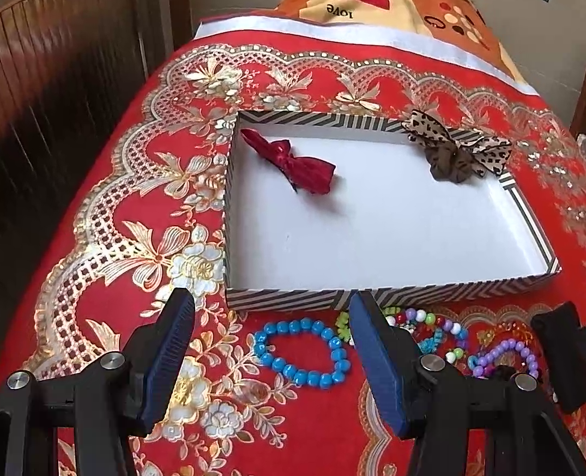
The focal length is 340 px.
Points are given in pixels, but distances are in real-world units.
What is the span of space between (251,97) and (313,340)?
0.34 meters

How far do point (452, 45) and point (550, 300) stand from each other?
48.3cm

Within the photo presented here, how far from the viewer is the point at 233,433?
0.20m

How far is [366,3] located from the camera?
0.52 meters

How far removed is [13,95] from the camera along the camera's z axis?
0.919 ft

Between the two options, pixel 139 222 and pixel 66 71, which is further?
pixel 66 71

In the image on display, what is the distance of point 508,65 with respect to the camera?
0.60 m

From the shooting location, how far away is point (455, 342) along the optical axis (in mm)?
252

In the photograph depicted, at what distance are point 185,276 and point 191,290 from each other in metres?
0.01

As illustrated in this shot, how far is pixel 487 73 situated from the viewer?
515 millimetres

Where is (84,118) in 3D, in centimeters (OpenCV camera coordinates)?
(-35.3, -20.0, 46.7)

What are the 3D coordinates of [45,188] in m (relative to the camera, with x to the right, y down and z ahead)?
(-0.359, -0.067, 0.390)

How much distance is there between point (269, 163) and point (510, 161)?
37.2 cm

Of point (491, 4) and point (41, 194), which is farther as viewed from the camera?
point (491, 4)

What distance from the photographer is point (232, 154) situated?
0.32m

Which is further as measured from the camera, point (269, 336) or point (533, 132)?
point (533, 132)

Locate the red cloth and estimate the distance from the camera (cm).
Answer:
(112, 210), 29.7 cm

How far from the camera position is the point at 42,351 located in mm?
205
